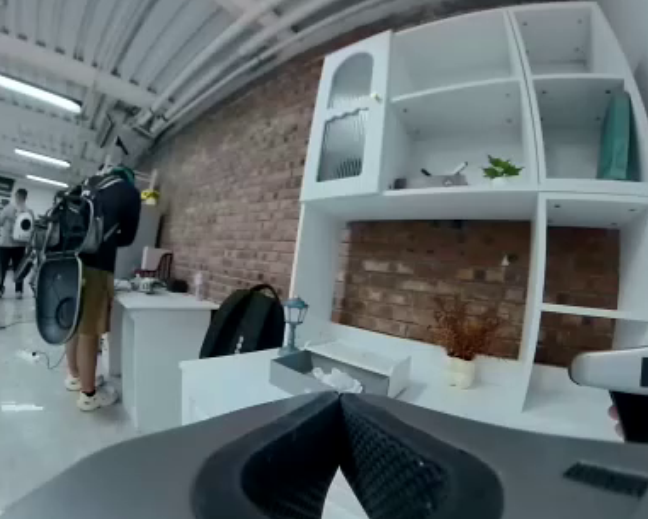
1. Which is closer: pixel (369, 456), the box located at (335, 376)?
pixel (369, 456)
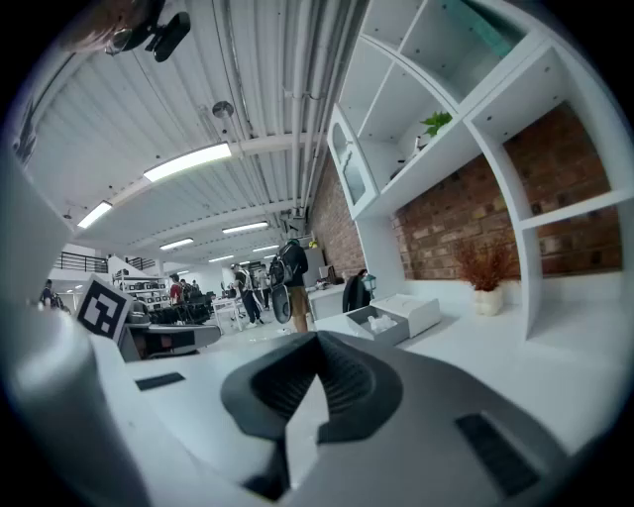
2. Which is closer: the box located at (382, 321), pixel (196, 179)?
the box located at (382, 321)
